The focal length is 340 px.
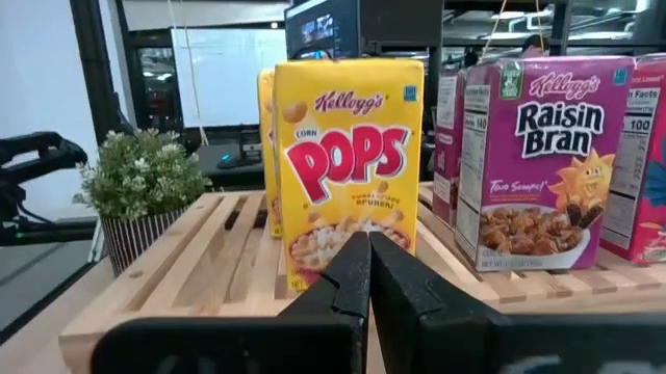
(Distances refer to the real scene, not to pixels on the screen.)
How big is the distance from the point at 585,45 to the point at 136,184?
5313 mm

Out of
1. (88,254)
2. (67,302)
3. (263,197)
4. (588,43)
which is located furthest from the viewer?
(588,43)

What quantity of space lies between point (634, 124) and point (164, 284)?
0.29m

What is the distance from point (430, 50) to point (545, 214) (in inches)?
160.51

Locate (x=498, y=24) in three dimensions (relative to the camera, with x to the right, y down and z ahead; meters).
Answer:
(1.914, -1.965, 3.991)

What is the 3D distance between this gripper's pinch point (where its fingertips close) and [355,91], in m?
0.08

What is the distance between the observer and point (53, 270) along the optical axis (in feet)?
1.93

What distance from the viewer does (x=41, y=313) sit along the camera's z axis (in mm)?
457

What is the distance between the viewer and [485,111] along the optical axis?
0.601 ft

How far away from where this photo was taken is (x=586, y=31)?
4.15 m

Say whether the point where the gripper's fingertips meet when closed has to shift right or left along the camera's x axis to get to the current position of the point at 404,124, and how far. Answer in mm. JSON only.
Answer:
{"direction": "right", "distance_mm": 22}

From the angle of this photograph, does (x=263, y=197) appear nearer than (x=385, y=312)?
No

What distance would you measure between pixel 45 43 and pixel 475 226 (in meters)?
3.81

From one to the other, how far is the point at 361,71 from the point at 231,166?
1.04 m

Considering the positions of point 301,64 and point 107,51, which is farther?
point 107,51

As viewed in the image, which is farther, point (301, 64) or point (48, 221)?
point (48, 221)

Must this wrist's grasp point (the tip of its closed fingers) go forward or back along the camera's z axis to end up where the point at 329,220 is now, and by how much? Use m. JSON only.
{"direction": "forward", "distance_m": 0.069}

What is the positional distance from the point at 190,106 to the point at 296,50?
2652 mm

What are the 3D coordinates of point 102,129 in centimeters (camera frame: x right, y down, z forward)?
(-47.7, -11.9, 67.2)

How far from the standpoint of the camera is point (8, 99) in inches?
108.73

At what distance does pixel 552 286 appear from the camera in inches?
7.37

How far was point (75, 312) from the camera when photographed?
462mm

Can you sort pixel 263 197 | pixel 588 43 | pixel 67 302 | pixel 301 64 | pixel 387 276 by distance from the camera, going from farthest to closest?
pixel 588 43 > pixel 67 302 > pixel 263 197 > pixel 301 64 > pixel 387 276

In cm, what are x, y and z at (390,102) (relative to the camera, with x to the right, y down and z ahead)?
(2.5, -4.2, 16.5)

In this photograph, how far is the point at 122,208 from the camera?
47.2 cm

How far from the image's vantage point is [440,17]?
146.79 inches

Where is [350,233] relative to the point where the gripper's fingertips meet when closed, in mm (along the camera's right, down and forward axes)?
(-4, 6, 72)
